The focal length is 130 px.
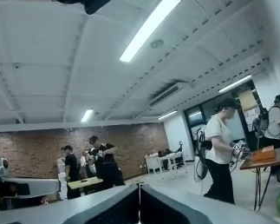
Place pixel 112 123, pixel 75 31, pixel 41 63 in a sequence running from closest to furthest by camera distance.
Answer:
pixel 75 31
pixel 41 63
pixel 112 123

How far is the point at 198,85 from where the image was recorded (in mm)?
4004

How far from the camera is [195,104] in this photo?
499.0cm

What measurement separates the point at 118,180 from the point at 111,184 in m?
0.175

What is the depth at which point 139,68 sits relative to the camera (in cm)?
292.8

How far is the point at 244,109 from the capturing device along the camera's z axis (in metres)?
4.016

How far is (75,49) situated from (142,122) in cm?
439.4

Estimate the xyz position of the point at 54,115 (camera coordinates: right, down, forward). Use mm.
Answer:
(-2890, 73, 3997)

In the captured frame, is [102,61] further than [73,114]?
No

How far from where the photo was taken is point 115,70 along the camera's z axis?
111.56 inches

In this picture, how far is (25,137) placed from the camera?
11.841 ft

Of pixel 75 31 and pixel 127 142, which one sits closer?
pixel 75 31

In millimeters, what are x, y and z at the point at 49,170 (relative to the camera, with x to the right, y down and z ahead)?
(-3065, 1946, 3658)

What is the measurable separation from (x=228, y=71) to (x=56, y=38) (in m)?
4.421

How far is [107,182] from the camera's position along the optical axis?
2497 mm

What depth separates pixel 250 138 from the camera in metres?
3.864

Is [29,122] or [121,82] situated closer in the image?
[121,82]

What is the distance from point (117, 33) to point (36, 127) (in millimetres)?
4271

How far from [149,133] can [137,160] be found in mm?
1506

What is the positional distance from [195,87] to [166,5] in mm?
3270

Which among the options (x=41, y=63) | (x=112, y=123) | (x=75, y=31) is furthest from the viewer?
(x=112, y=123)

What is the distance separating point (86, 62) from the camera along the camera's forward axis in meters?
2.332

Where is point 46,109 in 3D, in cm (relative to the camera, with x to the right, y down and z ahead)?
(-293.9, -10.2, 360.5)
